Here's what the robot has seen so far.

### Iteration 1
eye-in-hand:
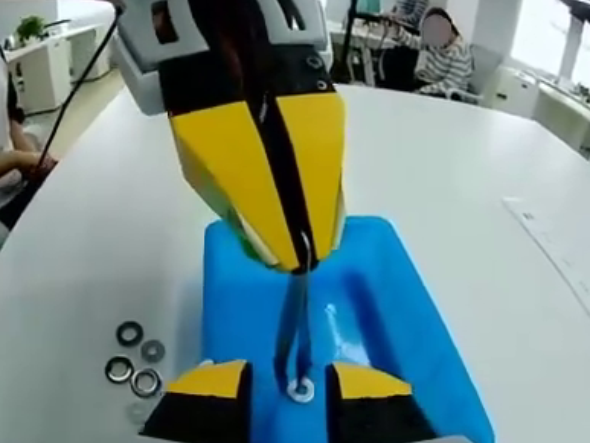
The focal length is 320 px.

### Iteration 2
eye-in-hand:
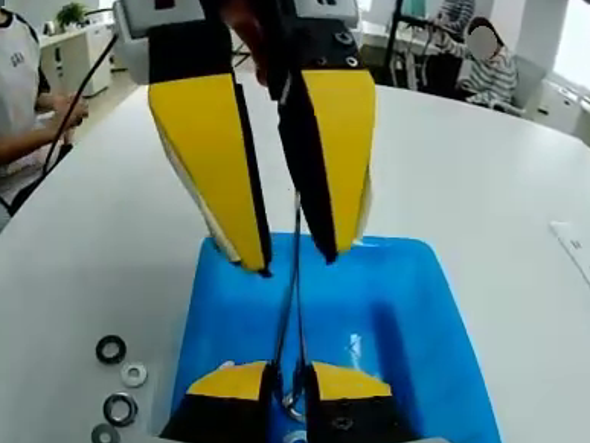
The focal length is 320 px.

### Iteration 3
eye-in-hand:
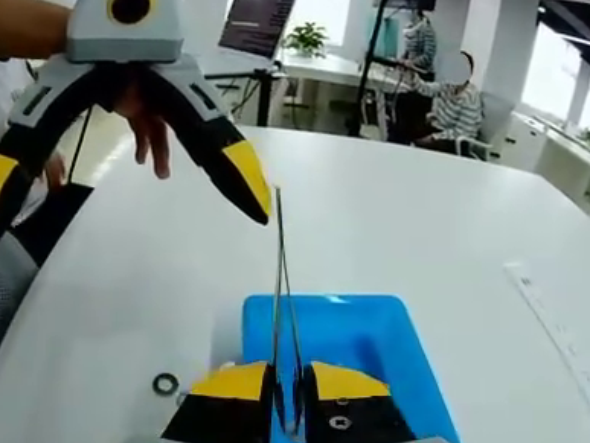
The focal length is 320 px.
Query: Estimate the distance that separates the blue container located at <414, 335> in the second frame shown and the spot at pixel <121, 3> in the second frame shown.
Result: approx 19.8 cm
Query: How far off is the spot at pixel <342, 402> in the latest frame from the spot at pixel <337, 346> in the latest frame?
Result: Around 18.1 cm.
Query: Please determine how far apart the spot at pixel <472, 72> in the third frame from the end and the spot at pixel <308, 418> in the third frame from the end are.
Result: Roughly 233.6 cm in a straight line.
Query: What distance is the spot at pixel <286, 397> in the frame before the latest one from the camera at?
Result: Approximately 14.4 cm.
